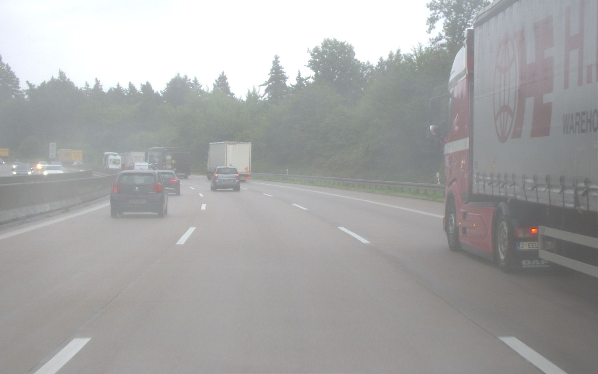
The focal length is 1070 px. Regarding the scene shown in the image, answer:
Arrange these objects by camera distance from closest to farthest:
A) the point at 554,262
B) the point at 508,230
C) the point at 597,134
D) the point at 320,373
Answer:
the point at 320,373, the point at 597,134, the point at 554,262, the point at 508,230

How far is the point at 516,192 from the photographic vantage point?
46.8 feet

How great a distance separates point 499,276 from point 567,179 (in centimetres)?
279

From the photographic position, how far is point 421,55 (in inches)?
2964

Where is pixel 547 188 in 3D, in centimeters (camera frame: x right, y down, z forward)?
(326, 7, 1390)

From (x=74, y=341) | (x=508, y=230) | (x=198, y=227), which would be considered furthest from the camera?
(x=198, y=227)

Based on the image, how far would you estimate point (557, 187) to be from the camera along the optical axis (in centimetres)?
1266

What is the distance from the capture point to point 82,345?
912 cm

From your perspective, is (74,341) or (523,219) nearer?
(74,341)

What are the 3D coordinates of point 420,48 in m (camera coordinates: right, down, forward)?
(8.81, -9.54, 76.02)

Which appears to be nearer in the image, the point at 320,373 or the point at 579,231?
the point at 320,373

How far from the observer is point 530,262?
14206 mm

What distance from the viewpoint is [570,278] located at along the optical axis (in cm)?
1406

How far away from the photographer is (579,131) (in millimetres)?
11926

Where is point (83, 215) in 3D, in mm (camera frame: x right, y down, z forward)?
(-6570, 993, 32771)

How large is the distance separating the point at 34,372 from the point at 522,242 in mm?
8526

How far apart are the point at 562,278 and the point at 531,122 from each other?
209 centimetres

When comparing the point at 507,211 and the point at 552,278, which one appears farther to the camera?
the point at 507,211

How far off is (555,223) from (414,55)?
62.0 meters

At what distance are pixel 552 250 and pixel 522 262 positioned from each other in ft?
1.36

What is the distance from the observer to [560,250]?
45.9ft

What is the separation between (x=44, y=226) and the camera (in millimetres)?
26697

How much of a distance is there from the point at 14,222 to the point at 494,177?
51.4ft
